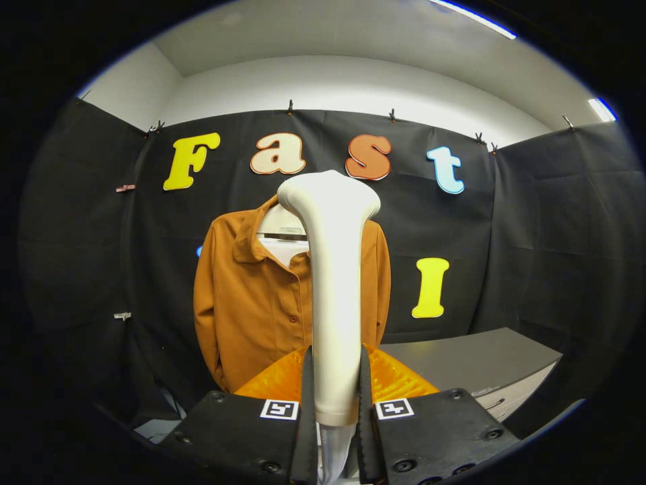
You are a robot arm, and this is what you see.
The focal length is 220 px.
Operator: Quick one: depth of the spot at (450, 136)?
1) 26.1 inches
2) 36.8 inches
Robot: 2)
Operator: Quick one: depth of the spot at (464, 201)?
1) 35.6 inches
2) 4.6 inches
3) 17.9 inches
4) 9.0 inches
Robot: 1)
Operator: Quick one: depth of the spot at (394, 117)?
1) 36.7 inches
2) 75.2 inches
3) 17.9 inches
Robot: 1)
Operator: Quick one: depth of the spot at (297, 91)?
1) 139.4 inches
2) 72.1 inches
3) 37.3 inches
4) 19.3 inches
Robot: 3)
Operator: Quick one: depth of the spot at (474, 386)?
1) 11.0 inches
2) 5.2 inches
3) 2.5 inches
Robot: 1)
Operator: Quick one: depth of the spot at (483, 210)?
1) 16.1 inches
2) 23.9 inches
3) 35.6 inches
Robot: 3)
